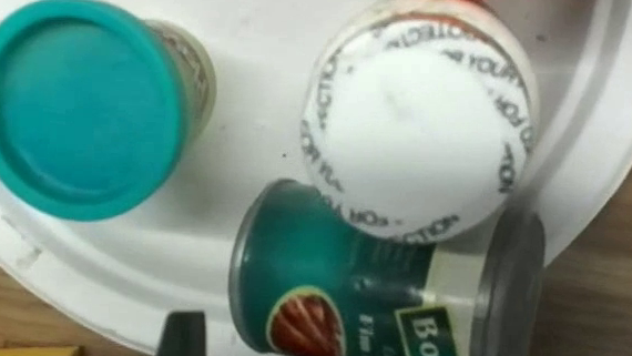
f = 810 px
<question>For the log: distance between pixel (569,158) and pixel (205,111)? Use centimeters.</question>
<answer>9.4</answer>
<question>the depth at pixel (282,286)? Use centimeters.</question>
<answer>18.3</answer>
<question>Between pixel (569,158) and pixel (79,226), what's closest to the camera?</question>
<answer>pixel (569,158)</answer>
<question>is pixel (141,1) closer than 11 centimetres to the camera</question>
<answer>No.</answer>
